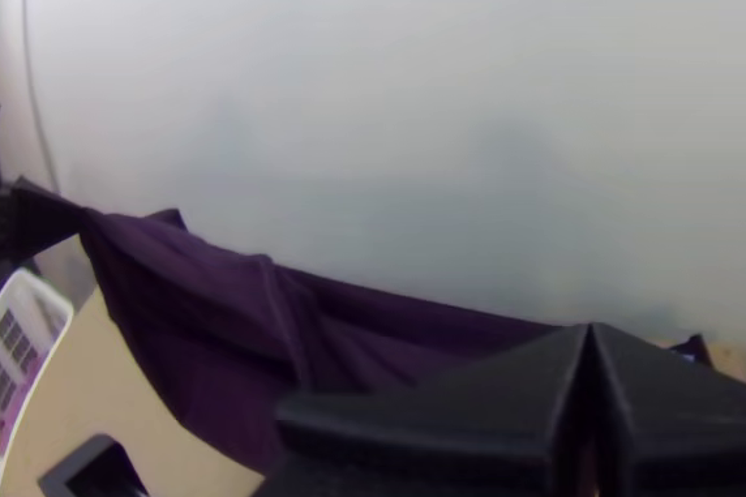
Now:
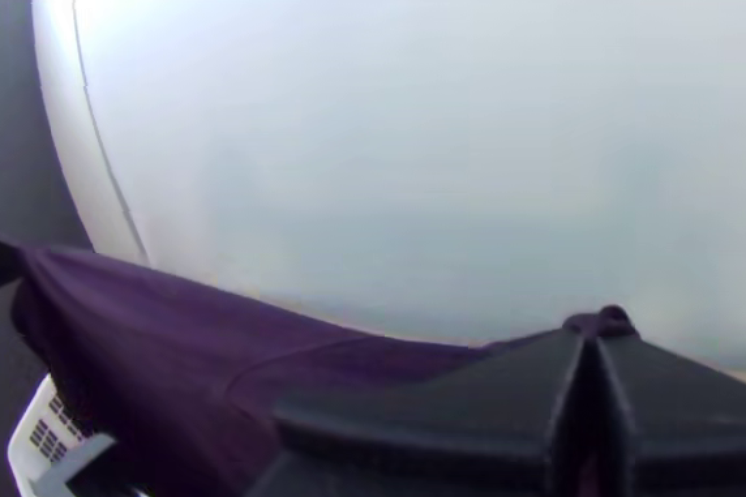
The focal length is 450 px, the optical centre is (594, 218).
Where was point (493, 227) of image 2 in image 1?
[406, 191]
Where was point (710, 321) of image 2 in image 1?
[593, 288]
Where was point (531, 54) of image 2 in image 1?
[459, 39]
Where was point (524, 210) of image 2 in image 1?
[436, 177]
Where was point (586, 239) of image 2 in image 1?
[488, 206]
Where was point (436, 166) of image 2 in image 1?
[361, 131]
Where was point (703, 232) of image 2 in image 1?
[592, 207]
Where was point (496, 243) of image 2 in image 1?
[407, 205]
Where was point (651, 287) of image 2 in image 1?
[542, 253]
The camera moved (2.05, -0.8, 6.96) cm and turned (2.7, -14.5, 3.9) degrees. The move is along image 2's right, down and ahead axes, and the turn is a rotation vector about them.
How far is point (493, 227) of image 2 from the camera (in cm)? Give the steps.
Same point in image 1: (406, 191)
Lens distortion: too large to triangulate
Depth by eye ≈ 54.6 cm
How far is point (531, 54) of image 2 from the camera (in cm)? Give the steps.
Same point in image 1: (459, 39)
Lens distortion: too large to triangulate
Depth by eye ≈ 42.7 cm
